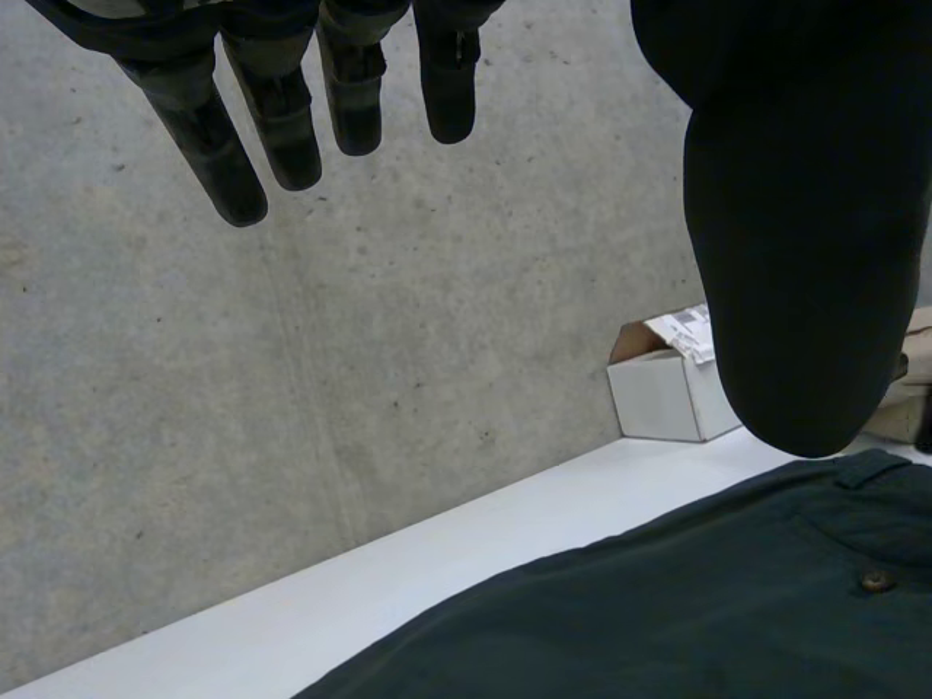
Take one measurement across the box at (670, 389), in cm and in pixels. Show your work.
Real size: about 16.7 cm
Edges: (651, 319), (684, 440)
Apparent size = sqrt((684 - 651)^2 + (440 - 319)^2) = 125 px
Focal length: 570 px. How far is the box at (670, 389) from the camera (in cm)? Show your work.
Depth = focal length * real size / apparent size = 570 * 16.7 / 125 = 76.2 cm
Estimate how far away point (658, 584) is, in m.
0.31
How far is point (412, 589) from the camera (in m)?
0.51
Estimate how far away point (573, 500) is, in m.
0.65
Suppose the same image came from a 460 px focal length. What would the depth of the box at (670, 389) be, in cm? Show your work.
Depth = focal length * real size / apparent size = 460 * 16.7 / 125 = 61.5 cm
